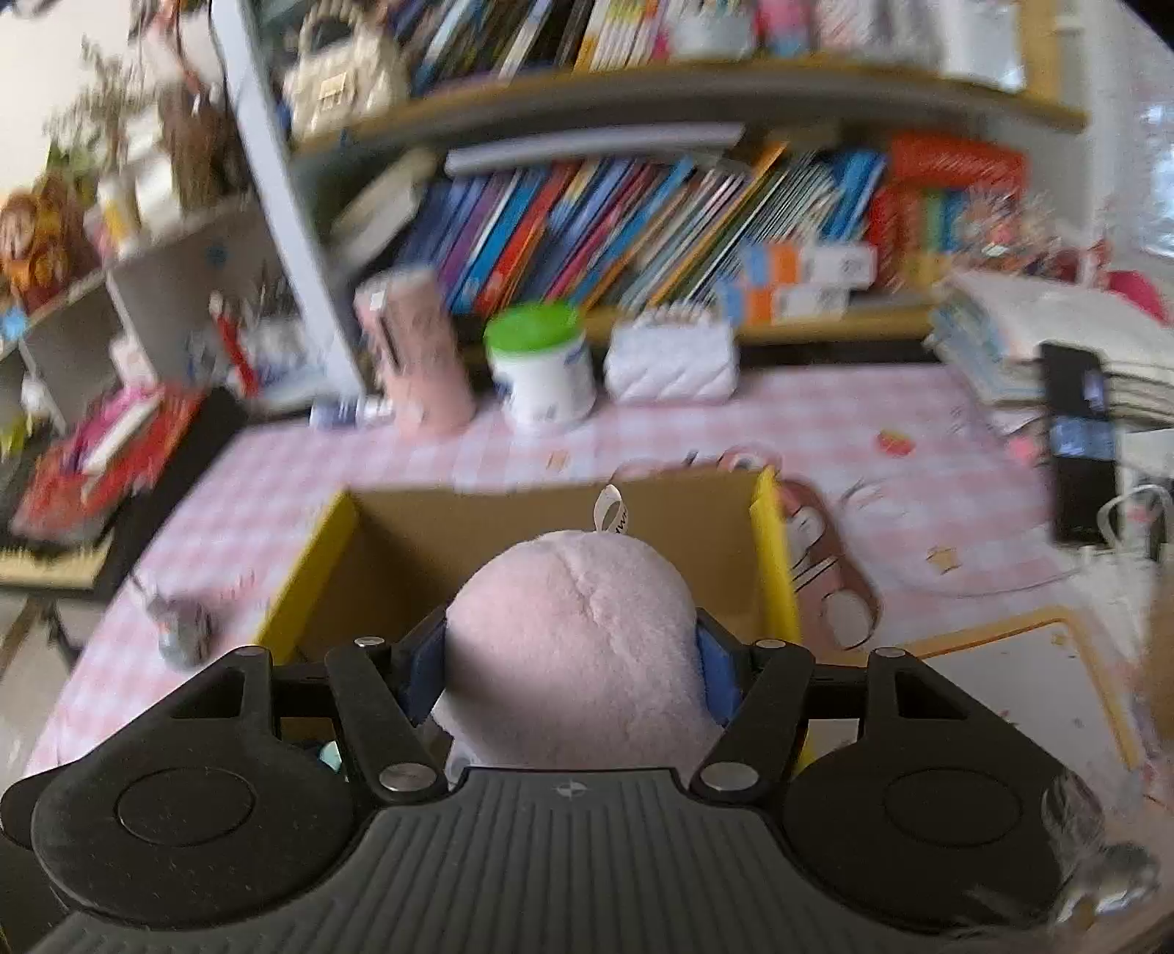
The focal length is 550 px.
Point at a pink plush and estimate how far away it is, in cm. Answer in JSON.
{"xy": [572, 664], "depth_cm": 10.6}
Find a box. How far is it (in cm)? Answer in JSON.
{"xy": [385, 558], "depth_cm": 34.0}
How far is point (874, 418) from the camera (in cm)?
46.5
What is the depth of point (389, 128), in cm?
45.7
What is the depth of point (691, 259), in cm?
57.7
